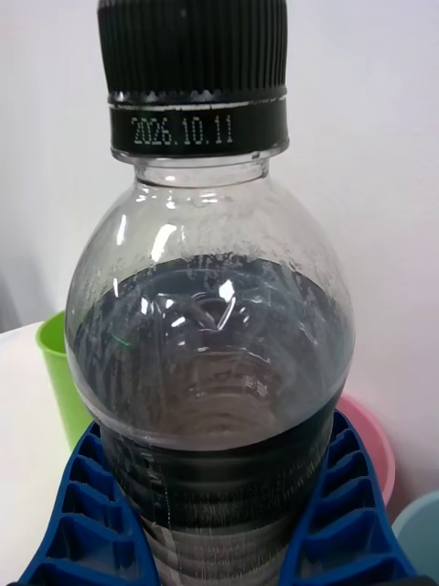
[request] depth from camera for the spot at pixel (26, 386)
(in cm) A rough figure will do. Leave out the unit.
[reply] 71
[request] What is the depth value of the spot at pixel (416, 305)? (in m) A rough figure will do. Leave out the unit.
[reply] 0.26
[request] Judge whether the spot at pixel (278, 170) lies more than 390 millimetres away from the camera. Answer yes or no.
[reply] no
